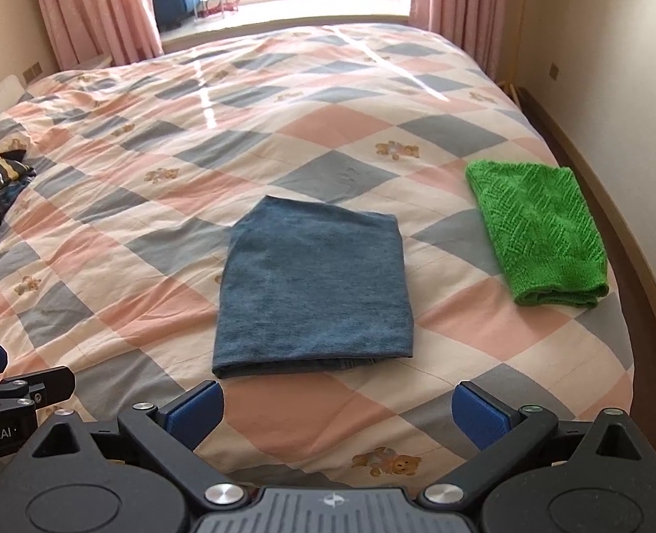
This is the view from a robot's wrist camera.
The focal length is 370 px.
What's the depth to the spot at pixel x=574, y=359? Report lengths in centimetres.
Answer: 39.8
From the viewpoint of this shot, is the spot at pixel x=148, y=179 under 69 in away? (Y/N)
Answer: Y
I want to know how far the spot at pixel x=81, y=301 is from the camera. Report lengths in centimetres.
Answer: 51.4
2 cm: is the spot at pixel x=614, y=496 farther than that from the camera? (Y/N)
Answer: Y
